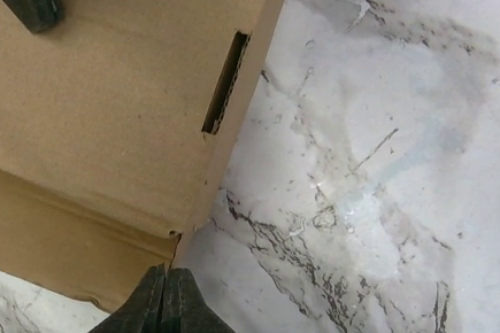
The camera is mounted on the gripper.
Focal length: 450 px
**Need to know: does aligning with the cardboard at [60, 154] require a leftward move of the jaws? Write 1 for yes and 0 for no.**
1

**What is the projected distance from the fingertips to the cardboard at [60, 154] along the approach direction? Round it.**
I'd say 0.02 m.

